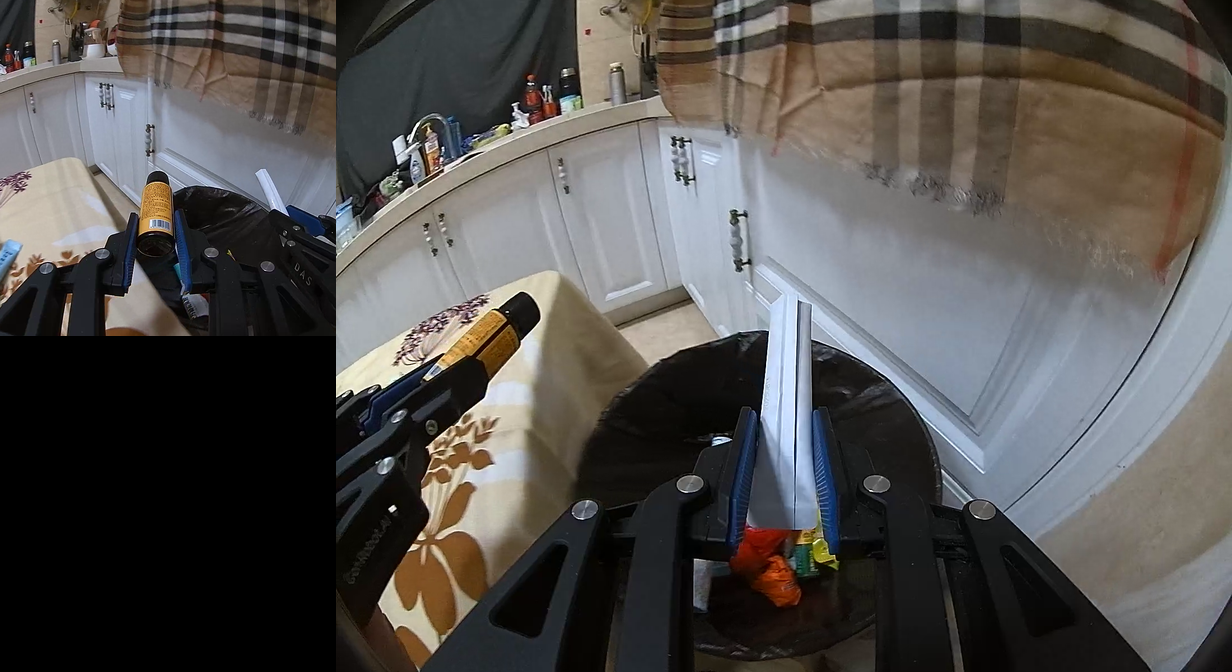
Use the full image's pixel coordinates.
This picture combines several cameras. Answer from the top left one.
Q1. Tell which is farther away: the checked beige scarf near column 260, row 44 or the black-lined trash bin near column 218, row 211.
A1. The black-lined trash bin

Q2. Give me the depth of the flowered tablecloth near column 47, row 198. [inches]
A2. 9.0 inches

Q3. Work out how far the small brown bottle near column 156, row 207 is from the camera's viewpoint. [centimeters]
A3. 11.6 centimeters

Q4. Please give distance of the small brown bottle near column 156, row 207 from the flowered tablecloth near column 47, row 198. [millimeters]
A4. 192 millimeters

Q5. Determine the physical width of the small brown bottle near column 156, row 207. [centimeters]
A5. 2.1 centimeters

